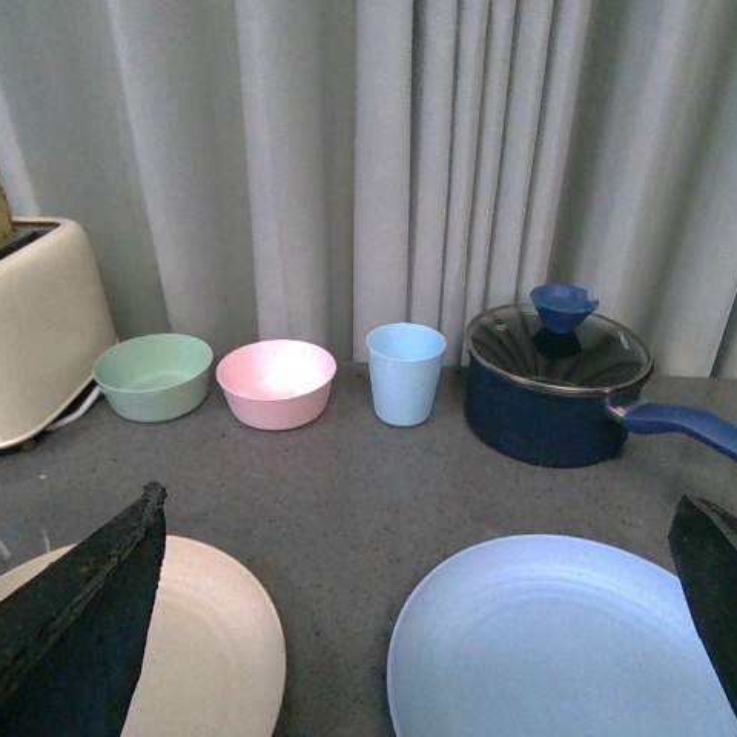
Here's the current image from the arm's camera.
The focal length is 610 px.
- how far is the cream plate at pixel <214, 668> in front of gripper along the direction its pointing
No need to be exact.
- 147 millimeters
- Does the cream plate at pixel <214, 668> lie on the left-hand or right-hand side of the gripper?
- left
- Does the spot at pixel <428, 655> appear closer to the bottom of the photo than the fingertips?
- yes
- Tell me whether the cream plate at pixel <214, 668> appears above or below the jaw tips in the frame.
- below
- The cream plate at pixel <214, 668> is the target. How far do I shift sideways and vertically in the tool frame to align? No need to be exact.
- left by 96 millimeters; down by 258 millimeters
